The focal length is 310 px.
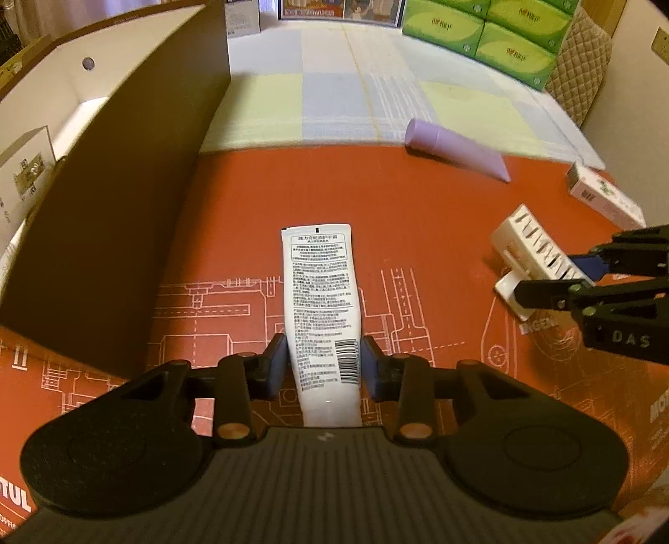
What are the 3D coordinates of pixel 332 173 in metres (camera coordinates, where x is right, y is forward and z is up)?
(0.005, 0.249, 0.076)

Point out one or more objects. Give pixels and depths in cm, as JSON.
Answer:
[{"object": "tall brown box", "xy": [105, 188], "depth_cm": 12.0}, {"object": "white tube", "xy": [320, 285], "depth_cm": 17.1}]

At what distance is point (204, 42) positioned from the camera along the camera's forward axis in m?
0.208

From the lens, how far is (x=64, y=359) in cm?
9.5

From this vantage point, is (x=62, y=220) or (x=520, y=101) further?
(x=520, y=101)

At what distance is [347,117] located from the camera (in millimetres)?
287

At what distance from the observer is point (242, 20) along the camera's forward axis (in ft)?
1.200

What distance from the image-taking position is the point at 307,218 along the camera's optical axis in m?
0.225

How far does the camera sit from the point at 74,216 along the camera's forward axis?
0.098 m

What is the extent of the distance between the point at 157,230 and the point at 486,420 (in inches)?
8.02

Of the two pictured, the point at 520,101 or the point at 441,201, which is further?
the point at 520,101

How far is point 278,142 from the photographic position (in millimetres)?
264

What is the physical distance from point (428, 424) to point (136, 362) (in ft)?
0.547

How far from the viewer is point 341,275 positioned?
0.573ft

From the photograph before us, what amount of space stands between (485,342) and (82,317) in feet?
0.756

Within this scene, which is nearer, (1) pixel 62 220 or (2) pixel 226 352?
(1) pixel 62 220

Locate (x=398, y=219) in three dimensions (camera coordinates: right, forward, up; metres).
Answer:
(0.055, 0.230, 0.036)

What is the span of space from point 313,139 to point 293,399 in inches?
8.50
